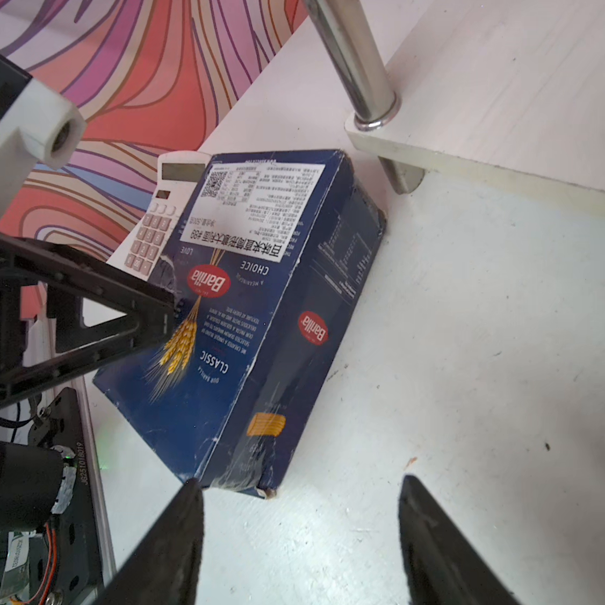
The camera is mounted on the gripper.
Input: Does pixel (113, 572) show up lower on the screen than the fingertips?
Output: yes
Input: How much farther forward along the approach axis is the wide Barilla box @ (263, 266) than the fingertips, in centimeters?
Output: 14.0
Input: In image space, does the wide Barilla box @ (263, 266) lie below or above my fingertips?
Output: above
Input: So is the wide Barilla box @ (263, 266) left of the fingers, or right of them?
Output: left
